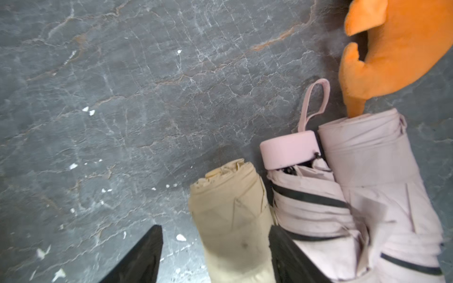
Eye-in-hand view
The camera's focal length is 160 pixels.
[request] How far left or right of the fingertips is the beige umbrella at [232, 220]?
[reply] Just about 0.4 cm right.
